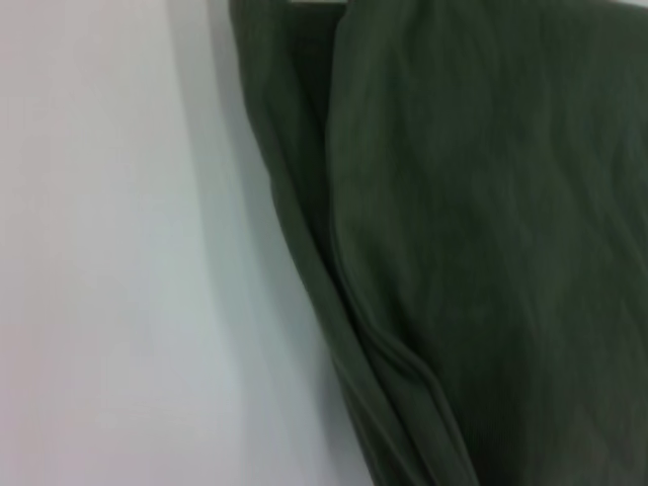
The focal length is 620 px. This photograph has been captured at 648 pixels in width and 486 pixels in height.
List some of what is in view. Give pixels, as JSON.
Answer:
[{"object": "shirt", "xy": [477, 233]}]

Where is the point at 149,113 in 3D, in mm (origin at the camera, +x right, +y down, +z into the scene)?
(-53, -42, 197)

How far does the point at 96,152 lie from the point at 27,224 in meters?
0.029

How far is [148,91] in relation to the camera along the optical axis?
0.649ft

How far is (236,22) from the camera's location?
211 mm

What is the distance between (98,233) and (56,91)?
4.4cm

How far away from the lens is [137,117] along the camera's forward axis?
7.70 inches

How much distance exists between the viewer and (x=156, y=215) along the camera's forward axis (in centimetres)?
19.4

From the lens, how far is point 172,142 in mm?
199

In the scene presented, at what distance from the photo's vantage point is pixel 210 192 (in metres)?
0.203

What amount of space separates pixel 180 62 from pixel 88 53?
2.8cm

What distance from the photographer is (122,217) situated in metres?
0.190

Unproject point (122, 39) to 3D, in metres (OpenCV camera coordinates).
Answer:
(-0.062, -0.066, 0.196)

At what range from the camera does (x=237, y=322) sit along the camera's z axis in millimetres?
201
